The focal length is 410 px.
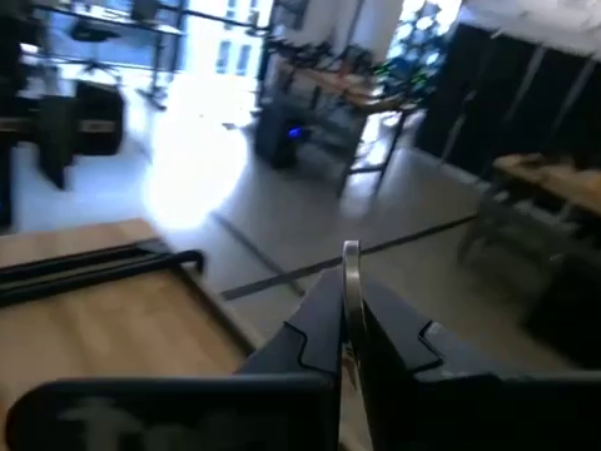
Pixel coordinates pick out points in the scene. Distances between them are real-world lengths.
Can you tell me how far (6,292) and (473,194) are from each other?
15.272ft

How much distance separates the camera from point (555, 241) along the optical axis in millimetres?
2695

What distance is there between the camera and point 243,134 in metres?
4.30

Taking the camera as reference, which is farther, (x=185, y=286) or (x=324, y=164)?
(x=324, y=164)

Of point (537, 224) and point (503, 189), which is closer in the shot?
point (537, 224)

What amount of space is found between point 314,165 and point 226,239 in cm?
180.8

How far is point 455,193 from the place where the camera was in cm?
443.4

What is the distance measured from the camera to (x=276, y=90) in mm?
4002

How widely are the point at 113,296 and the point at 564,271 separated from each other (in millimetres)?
2640

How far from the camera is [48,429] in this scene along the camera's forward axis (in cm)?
3.5

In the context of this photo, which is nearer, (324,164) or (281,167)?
(281,167)

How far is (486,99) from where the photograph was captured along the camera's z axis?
13.253 feet

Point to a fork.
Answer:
[349,256]

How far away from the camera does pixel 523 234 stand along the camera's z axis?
346.5 cm

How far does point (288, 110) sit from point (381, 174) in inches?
44.82

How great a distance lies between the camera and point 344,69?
3.94 m

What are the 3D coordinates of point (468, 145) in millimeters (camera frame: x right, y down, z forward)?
(1775, -838, 4227)

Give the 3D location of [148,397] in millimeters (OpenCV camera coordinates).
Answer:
(-13, 14, 34)
